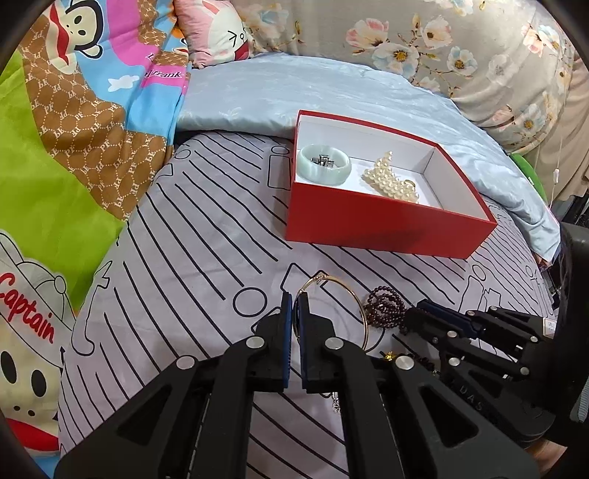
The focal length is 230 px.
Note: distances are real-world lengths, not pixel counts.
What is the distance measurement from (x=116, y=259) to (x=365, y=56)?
44.98 inches

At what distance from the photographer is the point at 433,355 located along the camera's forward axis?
0.150 metres

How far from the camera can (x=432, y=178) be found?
308 millimetres

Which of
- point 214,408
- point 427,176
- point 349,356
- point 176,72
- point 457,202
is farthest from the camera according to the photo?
point 176,72

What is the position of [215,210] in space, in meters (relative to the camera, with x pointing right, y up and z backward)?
(-0.080, 0.029, -0.218)

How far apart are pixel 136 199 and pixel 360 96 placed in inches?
21.92

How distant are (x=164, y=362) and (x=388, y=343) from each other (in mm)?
170

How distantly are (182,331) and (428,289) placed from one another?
8.64 inches

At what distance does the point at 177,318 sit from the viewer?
0.478ft

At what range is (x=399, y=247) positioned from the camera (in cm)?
20.9

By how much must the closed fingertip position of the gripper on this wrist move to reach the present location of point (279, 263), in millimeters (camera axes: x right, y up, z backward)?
(-12, 14, -61)

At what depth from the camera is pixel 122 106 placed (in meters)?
0.229

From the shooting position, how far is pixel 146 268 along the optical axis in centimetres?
16.5

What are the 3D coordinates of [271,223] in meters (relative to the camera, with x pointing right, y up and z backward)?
(-0.022, 0.015, -0.219)

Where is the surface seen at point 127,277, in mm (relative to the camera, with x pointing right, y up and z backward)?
(-144, -33, -155)

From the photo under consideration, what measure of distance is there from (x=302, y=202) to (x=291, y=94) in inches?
13.63

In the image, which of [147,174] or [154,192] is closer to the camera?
[154,192]

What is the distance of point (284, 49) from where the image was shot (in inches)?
30.02

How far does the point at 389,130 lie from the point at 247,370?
13.39 inches

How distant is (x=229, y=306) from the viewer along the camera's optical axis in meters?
0.160

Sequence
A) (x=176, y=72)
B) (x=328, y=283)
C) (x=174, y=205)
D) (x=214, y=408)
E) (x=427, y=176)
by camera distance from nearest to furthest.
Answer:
(x=214, y=408)
(x=328, y=283)
(x=174, y=205)
(x=427, y=176)
(x=176, y=72)

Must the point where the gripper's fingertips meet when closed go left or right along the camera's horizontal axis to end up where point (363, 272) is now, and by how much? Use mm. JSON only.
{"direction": "right", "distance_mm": 63}

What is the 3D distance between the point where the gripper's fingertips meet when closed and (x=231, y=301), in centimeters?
5.9

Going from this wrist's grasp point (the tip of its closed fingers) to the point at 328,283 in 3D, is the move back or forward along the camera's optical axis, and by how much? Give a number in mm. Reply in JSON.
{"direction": "forward", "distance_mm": 55}

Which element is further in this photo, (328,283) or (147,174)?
(147,174)

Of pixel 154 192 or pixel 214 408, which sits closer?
pixel 214 408

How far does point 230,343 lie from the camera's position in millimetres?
141
